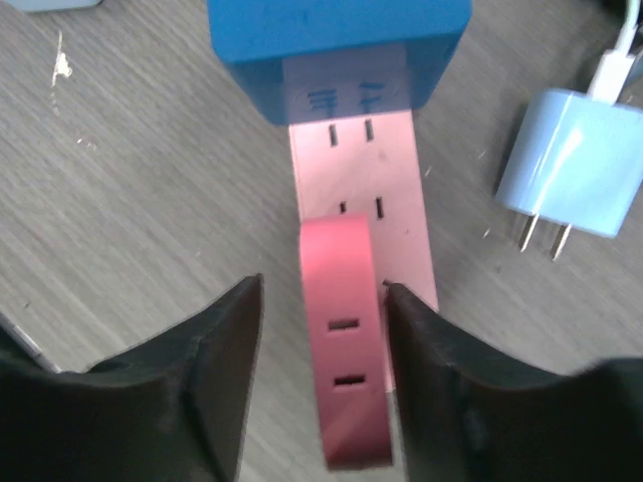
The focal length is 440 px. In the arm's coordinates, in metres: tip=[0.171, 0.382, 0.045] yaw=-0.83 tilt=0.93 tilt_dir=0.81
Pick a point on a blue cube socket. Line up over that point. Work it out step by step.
Blue cube socket: pixel (328, 59)
Spot straight below the gripper: (322, 291)
Offset right in the image: about 0.005 m
Offset up in the image: about 0.059 m
Image right, in the arm's axes = (cos(yaw), sin(yaw)) = (cos(-0.83), sin(-0.83)) = (0.675, -0.738)
Image up, in the arm's axes = (-sin(yaw), cos(yaw)) = (0.738, 0.675)
Move = offset right * image right + offset up * image up = 0.005 * (0.675, -0.738) + 0.059 * (0.738, 0.675) = (0.047, 0.036) m
New position = tip + move = (0.171, 0.382) + (0.047, 0.036) = (0.218, 0.418) m
Distance to move = sqrt(0.047^2 + 0.036^2) = 0.059 m
Lined up before moving (within 0.02 m)? 0.059 >= 0.02, so no
